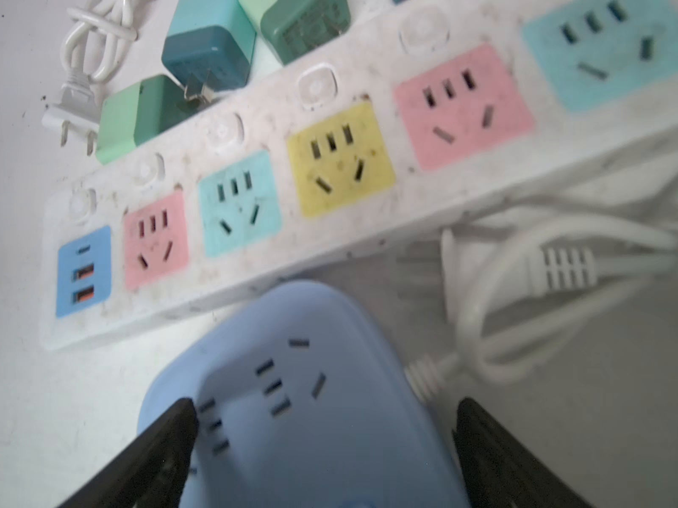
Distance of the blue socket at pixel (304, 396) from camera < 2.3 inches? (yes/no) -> No.
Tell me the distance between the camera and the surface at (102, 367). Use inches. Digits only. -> 6.0
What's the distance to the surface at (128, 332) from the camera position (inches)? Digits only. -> 5.2
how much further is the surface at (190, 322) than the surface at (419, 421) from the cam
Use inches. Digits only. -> 2.3
